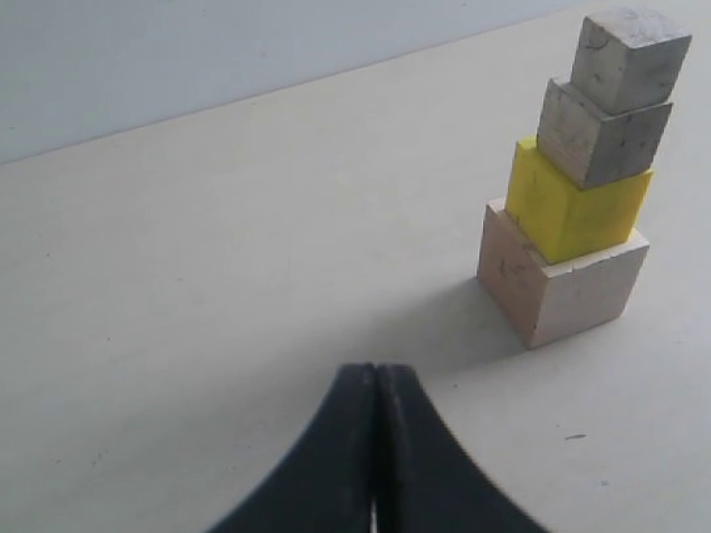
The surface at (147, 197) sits 23.6 inches from the camera.
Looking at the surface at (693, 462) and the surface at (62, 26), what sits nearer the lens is the surface at (693, 462).
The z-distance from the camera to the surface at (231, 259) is 21.3 inches.
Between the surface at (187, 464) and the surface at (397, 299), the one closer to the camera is the surface at (187, 464).
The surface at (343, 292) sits 20.1 inches from the camera.
